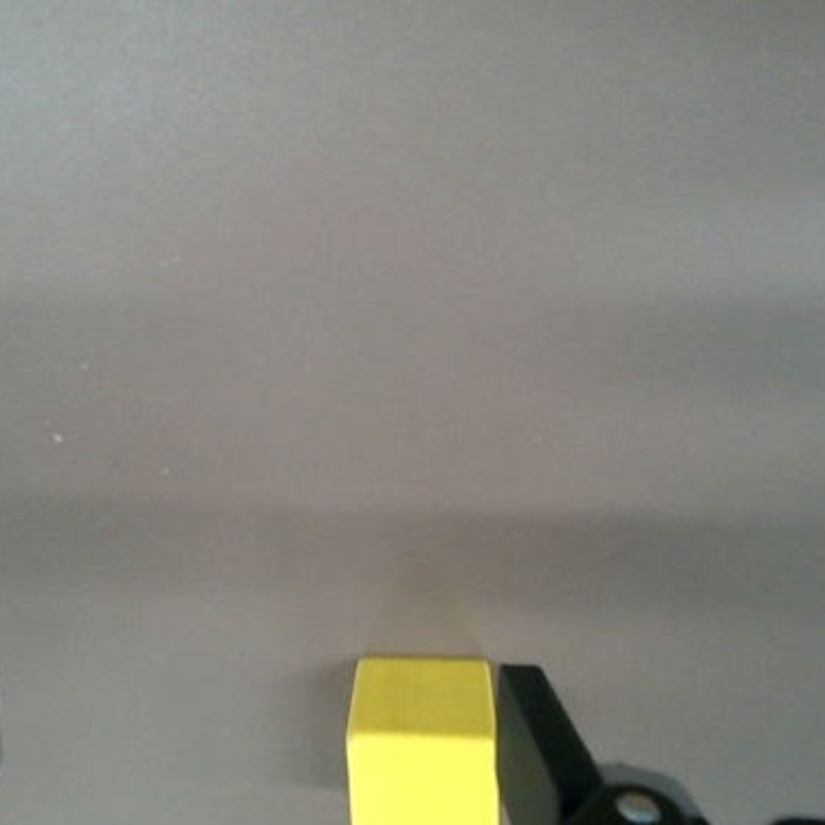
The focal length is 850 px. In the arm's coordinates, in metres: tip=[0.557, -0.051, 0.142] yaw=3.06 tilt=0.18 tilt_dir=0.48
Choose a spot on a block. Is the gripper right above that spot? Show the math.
Block: at (421, 735)
Where the gripper would land: (338, 455)
Error right in the image ≈ 0.031 m
Error up in the image ≈ -0.084 m
Image right, in the arm's axes = (cos(yaw), sin(yaw)) = (cos(3.06), sin(3.06)) = (-0.997, 0.082)
Image up, in the arm's axes = (-sin(yaw), cos(yaw)) = (-0.082, -0.997)
Move = error right × image right + error up × image up = 0.031 × (-0.997, 0.082) + (-0.084) × (-0.082, -0.997) = (-0.024, 0.086) m
New position = tip + move = (0.557, -0.051) + (-0.024, 0.086) = (0.533, 0.035) m
Distance to move = √((-0.024)² + 0.086²) = 0.089 m
Lined up (within 0.02 m)? 0.089 ≥ 0.02, so no
